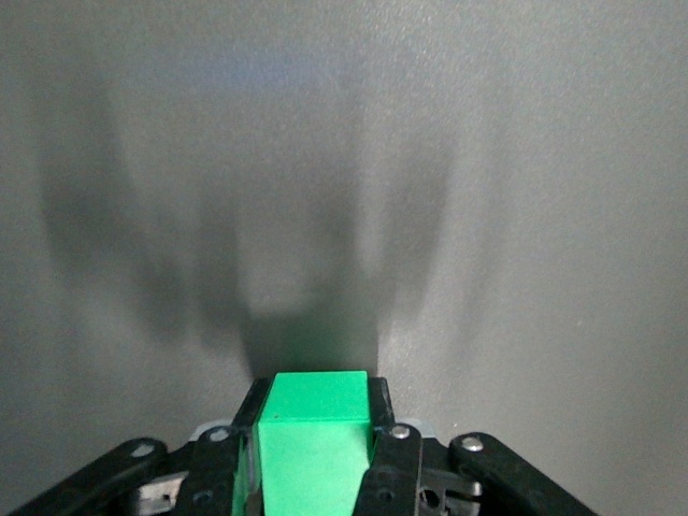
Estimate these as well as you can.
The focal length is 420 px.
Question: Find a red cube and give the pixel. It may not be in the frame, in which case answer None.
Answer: None

Question: Does this frame include the green cube? Answer yes or no.
Answer: Yes

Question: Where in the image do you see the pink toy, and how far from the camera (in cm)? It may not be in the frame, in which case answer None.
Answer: None

